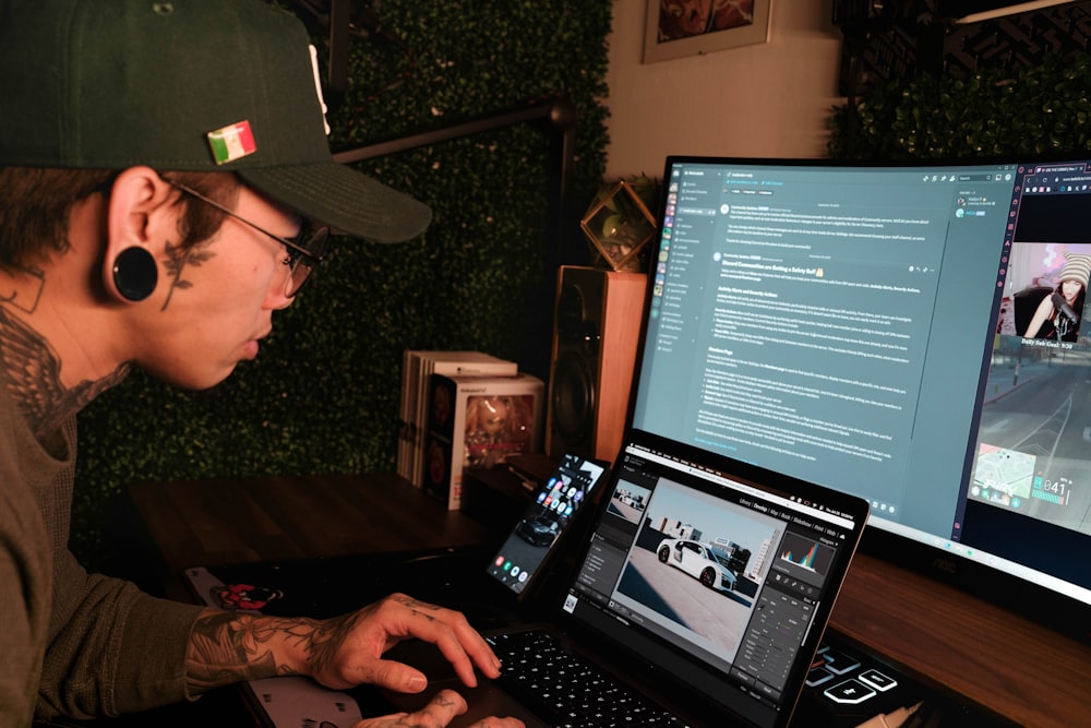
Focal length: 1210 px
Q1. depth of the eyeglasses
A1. I'd estimate 978 millimeters.

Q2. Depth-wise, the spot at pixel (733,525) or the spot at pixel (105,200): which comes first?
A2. I'd say the spot at pixel (105,200).

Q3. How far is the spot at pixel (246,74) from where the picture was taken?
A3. Somewhere near 914 millimeters.

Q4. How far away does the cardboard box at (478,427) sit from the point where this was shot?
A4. 1557 millimeters, roughly.

